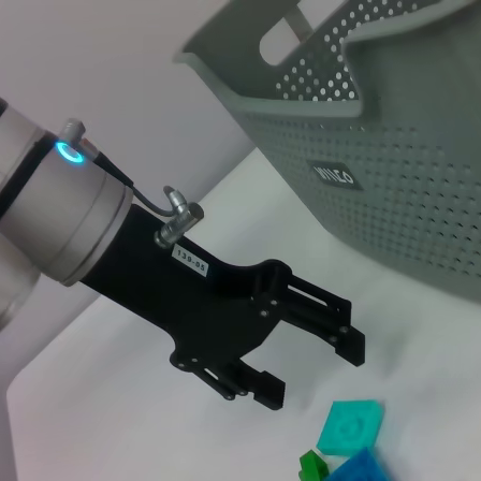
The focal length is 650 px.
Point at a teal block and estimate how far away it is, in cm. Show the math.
Position in the image: (350, 425)
Opposite edges: (342, 456), (358, 399)
Size in the image = sqrt((358 - 342)**2 + (456 - 399)**2) = 59 px
True size ~ 3.5 cm
Distance from the camera = focal length * true size / size in the image = 650 * 3.5 / 59 = 38.6 cm
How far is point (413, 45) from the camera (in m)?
0.23
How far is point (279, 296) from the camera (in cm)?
35.1
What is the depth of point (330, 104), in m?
0.32
